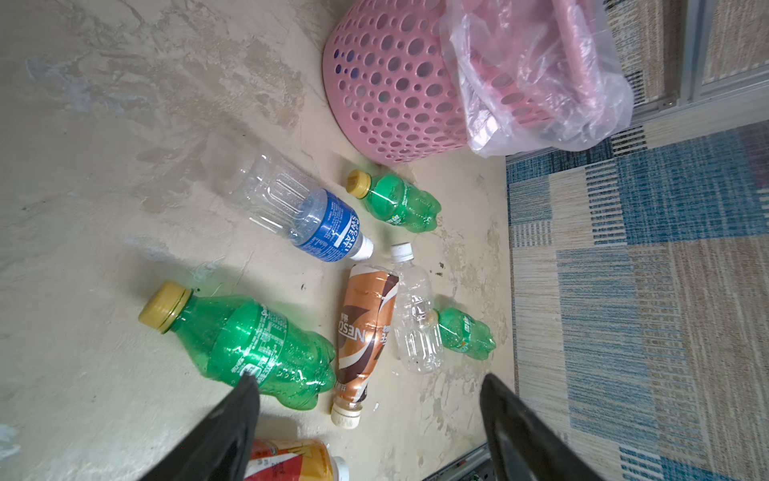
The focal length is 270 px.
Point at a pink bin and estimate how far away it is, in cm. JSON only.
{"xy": [393, 101], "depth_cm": 28.6}
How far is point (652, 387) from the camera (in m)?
0.547
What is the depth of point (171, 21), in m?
0.239
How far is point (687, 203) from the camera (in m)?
0.572
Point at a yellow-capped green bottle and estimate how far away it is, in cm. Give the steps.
Pixel: (466, 334)
Edge pixels: (455, 350), (471, 317)
Span in pixels = √((471 - 455)² + (350 - 317)²) = 37 px
Real span ≈ 5.7 cm
Distance = focal length · real span / span in pixels = 270 · 5.7 / 37 = 41.6 cm
